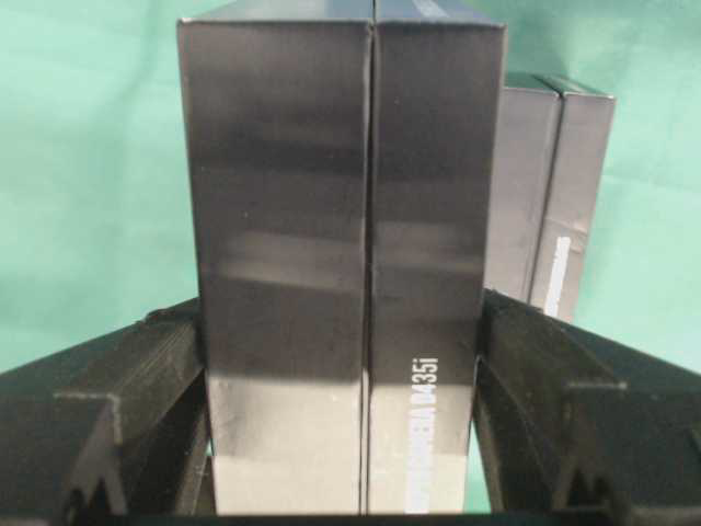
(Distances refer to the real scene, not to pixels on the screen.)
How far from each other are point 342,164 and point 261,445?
54mm

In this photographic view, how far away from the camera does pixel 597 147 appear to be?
29.2cm

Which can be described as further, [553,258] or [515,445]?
[553,258]

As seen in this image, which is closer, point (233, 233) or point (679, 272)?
point (233, 233)

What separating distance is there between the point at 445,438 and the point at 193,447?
0.045m

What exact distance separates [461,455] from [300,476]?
0.099ft

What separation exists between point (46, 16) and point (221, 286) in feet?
1.106

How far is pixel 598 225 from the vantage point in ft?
1.294

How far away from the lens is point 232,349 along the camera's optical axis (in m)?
0.122

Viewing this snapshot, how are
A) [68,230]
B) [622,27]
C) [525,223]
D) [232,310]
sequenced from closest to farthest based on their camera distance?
[232,310] < [525,223] < [622,27] < [68,230]

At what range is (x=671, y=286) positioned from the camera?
0.401 metres

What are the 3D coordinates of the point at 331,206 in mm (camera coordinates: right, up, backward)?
(-2, 11, -113)

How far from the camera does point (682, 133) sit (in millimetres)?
373

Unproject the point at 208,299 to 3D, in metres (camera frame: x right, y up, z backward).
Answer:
(-0.023, -0.004, -0.119)

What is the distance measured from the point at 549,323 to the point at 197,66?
2.69 inches

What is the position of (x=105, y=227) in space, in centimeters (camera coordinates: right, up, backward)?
(-14.4, 2.7, -42.5)

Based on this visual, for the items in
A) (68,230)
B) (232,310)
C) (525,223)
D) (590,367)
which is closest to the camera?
(590,367)

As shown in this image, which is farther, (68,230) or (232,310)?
(68,230)

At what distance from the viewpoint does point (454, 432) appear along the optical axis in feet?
0.421

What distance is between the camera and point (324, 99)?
0.346ft

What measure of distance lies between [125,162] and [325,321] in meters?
0.324

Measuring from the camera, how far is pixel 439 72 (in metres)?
0.104

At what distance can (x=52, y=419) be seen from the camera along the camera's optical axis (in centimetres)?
8.4
